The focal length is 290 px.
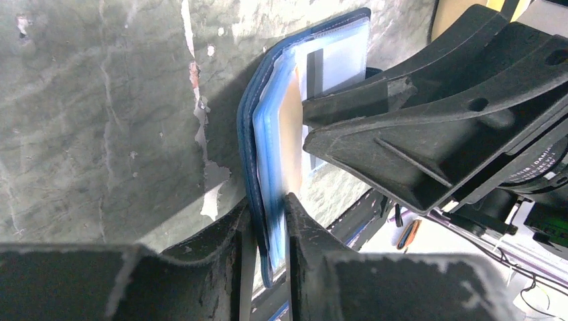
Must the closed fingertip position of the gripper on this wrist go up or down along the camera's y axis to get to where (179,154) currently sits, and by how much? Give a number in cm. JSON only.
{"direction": "up", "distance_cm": 2.1}

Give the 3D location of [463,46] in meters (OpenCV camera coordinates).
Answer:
(0.100, -0.064, 0.158)

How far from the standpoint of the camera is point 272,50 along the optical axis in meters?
0.142

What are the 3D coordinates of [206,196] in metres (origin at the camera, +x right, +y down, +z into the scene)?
(-0.040, 0.018, 0.153)

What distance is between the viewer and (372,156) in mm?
154

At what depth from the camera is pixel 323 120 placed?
0.576 feet

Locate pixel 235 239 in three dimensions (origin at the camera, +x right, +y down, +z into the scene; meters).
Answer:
(-0.014, 0.023, 0.087)

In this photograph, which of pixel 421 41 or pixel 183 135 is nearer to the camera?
pixel 183 135

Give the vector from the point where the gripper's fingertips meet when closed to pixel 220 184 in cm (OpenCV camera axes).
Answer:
(-2.8, -0.6, 0.7)

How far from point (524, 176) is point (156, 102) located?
0.203 m

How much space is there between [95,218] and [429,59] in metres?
0.185

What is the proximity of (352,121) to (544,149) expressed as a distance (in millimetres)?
97

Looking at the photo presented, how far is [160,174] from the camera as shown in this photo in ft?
0.412

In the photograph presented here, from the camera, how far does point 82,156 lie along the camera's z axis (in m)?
0.099

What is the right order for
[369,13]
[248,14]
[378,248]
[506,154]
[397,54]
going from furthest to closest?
[378,248] > [397,54] > [369,13] > [506,154] > [248,14]

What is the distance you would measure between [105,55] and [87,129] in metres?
0.025

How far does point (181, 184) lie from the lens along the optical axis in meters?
0.137

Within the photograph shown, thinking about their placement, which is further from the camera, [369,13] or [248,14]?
[369,13]

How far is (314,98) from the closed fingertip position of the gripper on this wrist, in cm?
6.8

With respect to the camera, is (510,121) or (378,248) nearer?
(510,121)

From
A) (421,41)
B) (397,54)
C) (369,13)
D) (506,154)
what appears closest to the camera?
(506,154)

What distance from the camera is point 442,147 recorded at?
0.501 feet

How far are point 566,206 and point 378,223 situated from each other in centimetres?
26.1

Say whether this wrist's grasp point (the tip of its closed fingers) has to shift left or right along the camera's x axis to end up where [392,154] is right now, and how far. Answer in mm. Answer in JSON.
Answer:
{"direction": "right", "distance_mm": 64}

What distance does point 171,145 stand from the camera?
0.407 feet

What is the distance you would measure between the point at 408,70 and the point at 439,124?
1.65 inches

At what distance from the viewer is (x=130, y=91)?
10.2 cm
